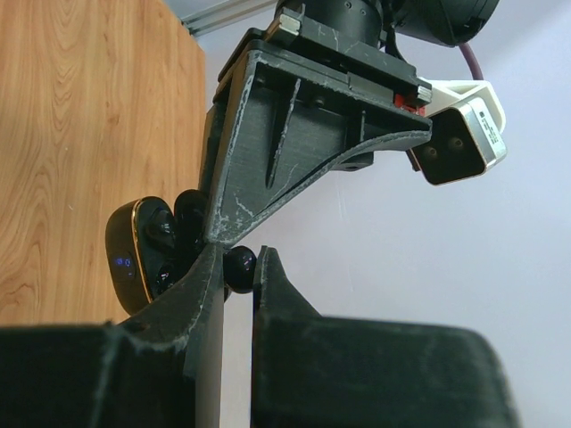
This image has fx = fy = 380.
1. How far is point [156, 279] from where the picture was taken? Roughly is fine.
16 cm
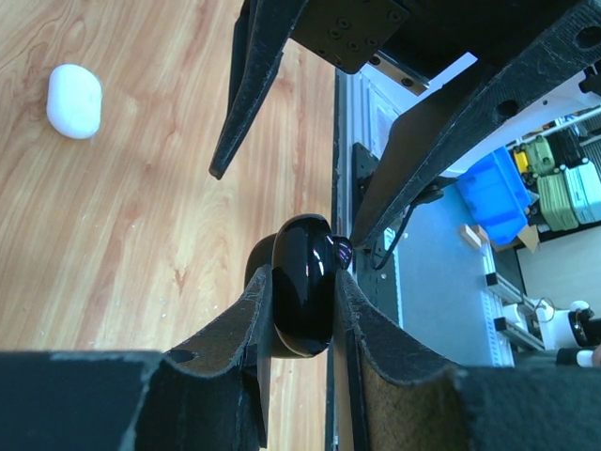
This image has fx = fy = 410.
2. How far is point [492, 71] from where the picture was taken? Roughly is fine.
14 cm
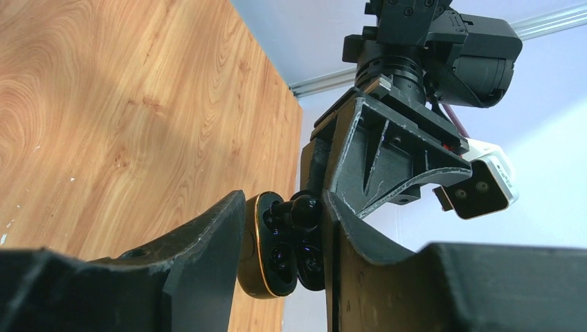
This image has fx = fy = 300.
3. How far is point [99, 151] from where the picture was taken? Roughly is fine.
32 cm
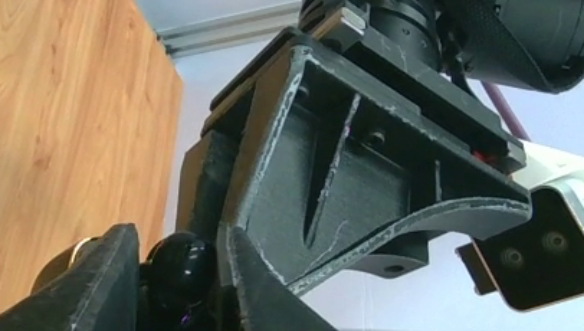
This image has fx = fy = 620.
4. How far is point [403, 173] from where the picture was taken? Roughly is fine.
21 cm
